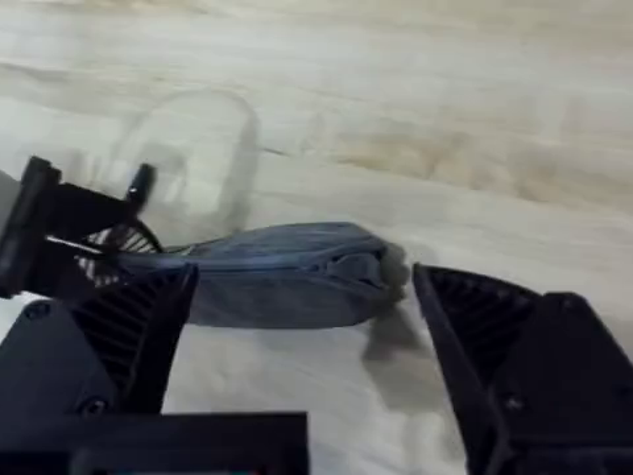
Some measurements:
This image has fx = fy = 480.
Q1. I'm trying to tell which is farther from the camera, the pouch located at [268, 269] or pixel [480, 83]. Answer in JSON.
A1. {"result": "pixel [480, 83]"}

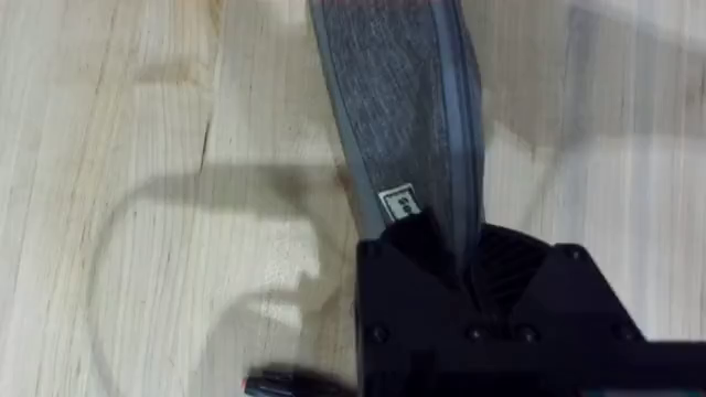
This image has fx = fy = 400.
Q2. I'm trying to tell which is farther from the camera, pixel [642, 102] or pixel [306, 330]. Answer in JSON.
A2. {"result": "pixel [642, 102]"}

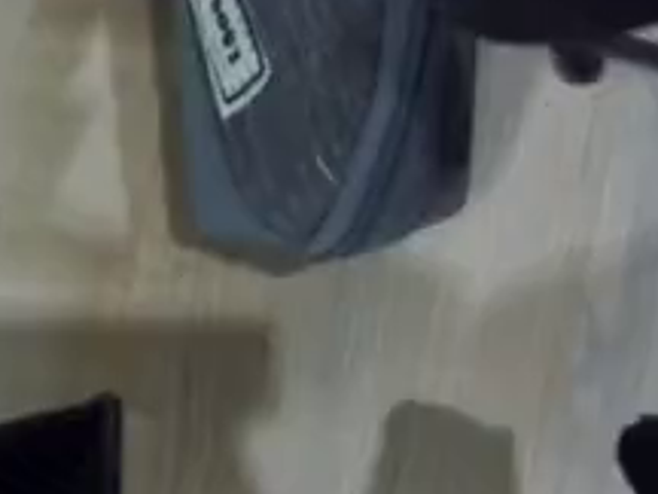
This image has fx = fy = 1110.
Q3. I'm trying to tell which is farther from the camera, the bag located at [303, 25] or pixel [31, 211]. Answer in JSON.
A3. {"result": "pixel [31, 211]"}

